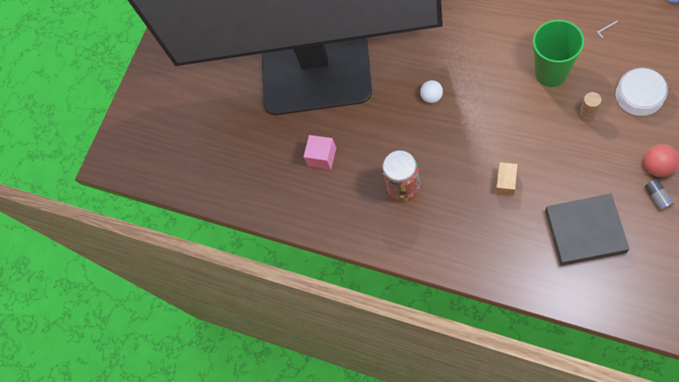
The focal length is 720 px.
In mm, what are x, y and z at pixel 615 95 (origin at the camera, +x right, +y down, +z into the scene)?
(514, -177, 1343)

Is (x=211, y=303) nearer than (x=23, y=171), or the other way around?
(x=211, y=303)

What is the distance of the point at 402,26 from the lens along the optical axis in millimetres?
1326

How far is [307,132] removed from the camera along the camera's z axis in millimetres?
1424

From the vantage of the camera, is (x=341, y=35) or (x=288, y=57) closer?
(x=341, y=35)

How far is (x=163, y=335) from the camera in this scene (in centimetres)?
226.9

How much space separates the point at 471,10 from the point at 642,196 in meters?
0.496

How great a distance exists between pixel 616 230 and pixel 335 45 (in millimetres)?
649

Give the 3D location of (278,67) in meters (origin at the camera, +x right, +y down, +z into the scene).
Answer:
(-0.125, -0.253, 1.476)

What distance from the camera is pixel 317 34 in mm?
1333

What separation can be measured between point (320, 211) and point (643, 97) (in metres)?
0.621

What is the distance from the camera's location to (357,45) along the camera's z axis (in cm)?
146.4

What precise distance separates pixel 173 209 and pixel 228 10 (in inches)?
16.24

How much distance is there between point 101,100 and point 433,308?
1.407m

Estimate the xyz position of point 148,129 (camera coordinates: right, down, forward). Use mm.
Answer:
(-393, -125, 1485)

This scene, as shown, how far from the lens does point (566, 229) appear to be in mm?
1249

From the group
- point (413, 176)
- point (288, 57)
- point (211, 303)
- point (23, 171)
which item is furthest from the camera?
point (23, 171)

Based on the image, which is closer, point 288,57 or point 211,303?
point 288,57

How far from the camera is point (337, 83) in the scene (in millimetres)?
1440

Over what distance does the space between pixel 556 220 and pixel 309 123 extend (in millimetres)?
505

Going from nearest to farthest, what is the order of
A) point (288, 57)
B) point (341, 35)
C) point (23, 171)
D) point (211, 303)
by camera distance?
point (341, 35) → point (288, 57) → point (211, 303) → point (23, 171)

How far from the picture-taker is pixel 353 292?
97.7 centimetres

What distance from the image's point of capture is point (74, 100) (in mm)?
2638
